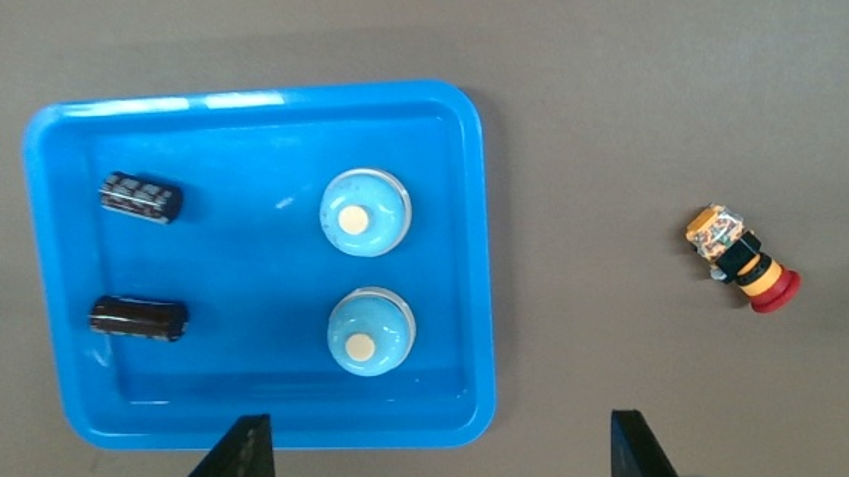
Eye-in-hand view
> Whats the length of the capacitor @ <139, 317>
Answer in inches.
Roughly 2.7 inches.
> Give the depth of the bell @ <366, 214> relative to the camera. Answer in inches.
Depth: 15.1 inches.
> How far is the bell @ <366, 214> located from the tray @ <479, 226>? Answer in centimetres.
It comes to 7.6 centimetres.
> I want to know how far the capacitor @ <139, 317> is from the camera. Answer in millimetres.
About 424 millimetres from the camera.
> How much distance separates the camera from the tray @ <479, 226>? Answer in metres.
About 0.394 metres.
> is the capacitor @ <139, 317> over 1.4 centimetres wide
Yes.
